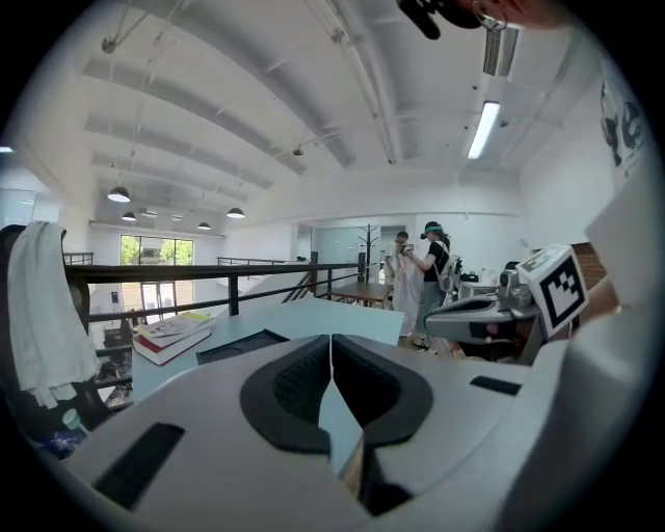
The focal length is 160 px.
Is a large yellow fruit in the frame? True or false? False
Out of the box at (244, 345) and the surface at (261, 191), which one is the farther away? The surface at (261, 191)
